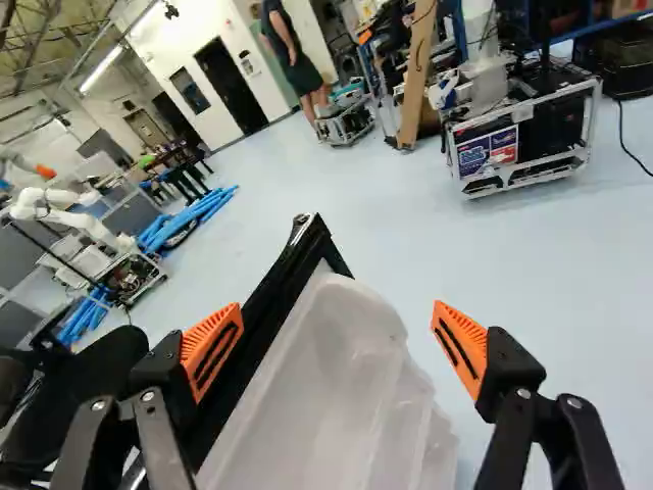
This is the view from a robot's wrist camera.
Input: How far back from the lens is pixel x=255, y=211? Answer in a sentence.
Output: The distance from the camera to pixel x=255, y=211 is 8.8ft.
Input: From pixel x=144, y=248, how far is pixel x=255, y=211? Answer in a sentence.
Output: In the real scene, pixel x=144, y=248 and pixel x=255, y=211 are separated by 4.2ft, point to point.
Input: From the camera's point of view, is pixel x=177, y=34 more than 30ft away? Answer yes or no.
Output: No.
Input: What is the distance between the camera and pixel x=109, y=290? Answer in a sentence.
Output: Along the camera's viewing axis, pixel x=109, y=290 is 7.4ft out.
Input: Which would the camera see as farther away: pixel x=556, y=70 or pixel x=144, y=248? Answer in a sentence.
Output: As for pixel x=556, y=70 and pixel x=144, y=248, the farther away is pixel x=144, y=248.
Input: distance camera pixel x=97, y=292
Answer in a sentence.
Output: The distance from the camera to pixel x=97, y=292 comes out to 7.9ft.
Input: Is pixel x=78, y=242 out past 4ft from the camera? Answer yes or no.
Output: Yes.
